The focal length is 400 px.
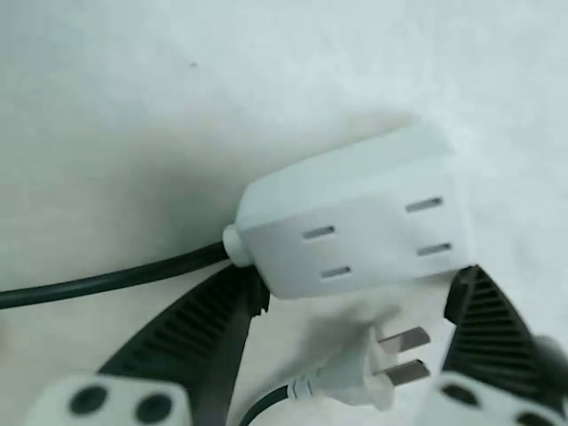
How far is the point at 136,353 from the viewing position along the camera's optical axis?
0.275 ft

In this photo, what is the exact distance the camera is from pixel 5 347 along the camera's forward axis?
5.54 inches

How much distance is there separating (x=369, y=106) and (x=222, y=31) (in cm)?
3.7

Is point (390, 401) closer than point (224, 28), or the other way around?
point (224, 28)

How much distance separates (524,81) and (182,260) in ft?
0.325

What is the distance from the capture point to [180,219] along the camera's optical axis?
112 mm

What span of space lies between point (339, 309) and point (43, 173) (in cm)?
9.4

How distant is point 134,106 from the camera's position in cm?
9.6

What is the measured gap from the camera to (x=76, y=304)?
0.130 m

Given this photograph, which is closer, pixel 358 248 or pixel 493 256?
pixel 358 248

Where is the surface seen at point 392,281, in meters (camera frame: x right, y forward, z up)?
(0.024, 0.096, -0.016)

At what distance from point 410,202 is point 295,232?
0.084ft

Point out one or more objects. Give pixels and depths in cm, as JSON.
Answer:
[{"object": "loose white two-prong plug", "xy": [364, 367], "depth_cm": 11.8}, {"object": "white outlet block", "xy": [355, 231], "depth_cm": 8.8}]

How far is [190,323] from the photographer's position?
9.5 cm

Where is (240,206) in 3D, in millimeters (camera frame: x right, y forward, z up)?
(-13, 98, 2)

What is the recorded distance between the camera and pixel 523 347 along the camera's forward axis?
8.7cm

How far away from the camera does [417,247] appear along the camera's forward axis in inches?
3.49
